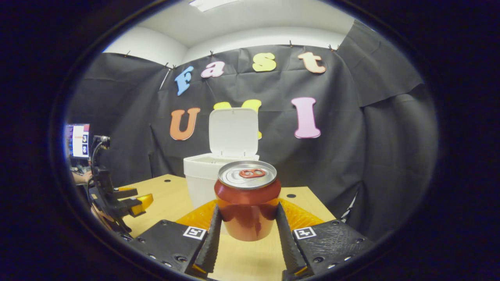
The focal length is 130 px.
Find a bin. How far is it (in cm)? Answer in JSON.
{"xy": [201, 175], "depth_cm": 27.8}
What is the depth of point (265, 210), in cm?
9.4
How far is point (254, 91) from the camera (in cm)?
81.4
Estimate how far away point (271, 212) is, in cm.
10.1
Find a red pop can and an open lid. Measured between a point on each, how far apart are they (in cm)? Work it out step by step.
Red pop can: pixel (247, 195), depth ≈ 9.1 cm
Open lid: pixel (233, 132), depth ≈ 46.0 cm
Gap in the image plane ≈ 11.4 cm
Depth gap = 46.0 - 9.1 = 36.9 cm
Total distance = √(gap in the image plane² + depth gap²) = √(11.4² + 36.9²) = 38.6 cm
